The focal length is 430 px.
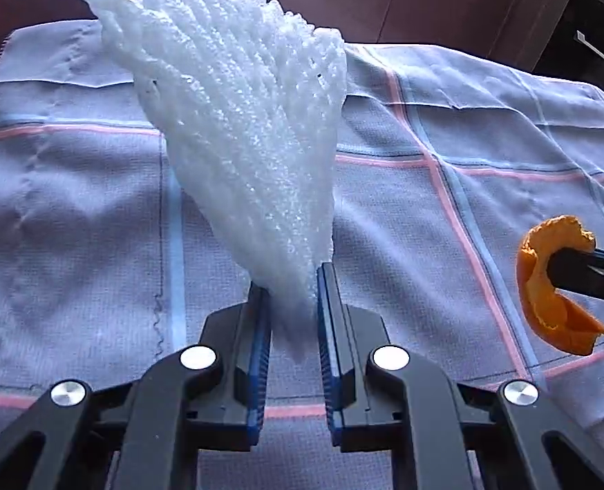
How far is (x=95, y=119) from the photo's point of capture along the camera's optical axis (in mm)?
211

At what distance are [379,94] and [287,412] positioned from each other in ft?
0.758

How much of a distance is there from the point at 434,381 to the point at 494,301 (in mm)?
159

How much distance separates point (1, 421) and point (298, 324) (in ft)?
0.384

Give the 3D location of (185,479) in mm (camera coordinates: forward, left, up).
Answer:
(61, 18, -40)

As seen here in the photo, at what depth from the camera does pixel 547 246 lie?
0.534 feet

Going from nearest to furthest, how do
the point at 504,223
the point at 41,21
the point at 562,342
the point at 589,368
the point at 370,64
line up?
the point at 562,342 < the point at 589,368 < the point at 504,223 < the point at 370,64 < the point at 41,21

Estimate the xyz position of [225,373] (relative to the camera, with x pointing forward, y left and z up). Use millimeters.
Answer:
(84, 15, -27)

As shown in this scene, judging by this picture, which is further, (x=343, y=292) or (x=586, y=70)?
(x=586, y=70)

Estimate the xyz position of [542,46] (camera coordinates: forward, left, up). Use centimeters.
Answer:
(134.5, -96.0, 73.3)

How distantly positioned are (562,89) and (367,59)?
265 millimetres

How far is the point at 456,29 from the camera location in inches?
38.36

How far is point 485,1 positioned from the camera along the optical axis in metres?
0.962

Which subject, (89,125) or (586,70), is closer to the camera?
(89,125)

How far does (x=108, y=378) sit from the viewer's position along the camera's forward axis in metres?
0.143

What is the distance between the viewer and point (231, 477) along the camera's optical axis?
0.137 meters

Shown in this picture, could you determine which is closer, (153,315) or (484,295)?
(153,315)

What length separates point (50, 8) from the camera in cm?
35.8

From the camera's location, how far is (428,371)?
80 mm

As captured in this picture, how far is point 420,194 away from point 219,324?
185 millimetres

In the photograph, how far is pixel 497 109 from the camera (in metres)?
0.320

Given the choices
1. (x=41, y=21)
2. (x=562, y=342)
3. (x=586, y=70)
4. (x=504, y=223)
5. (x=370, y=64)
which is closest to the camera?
(x=562, y=342)

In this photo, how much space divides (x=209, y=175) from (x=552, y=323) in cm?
16.1
